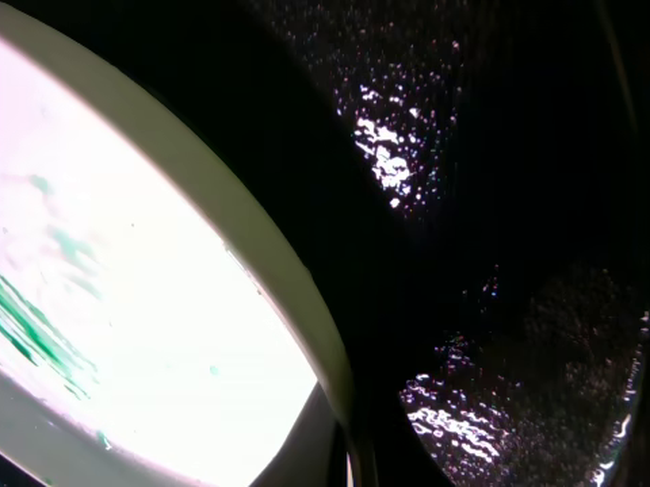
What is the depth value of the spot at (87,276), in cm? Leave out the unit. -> 11.8
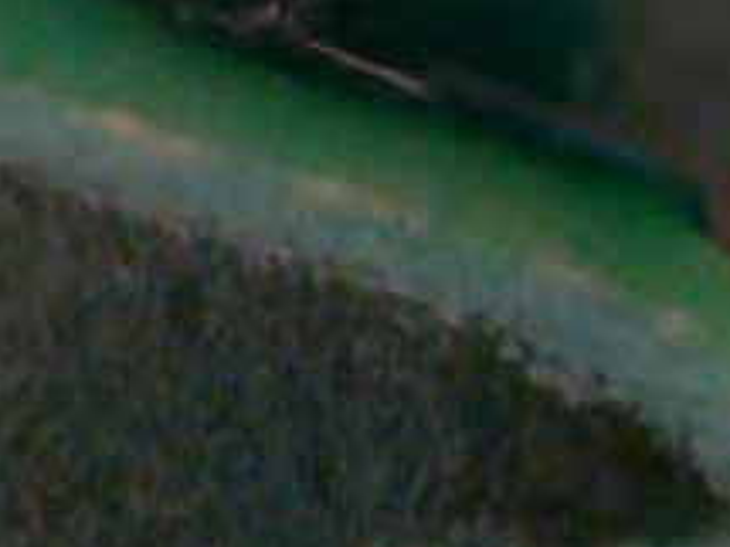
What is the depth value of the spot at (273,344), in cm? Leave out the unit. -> 6.5
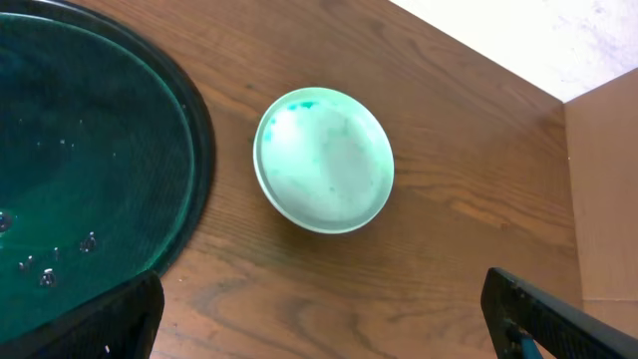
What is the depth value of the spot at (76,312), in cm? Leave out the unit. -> 6.8
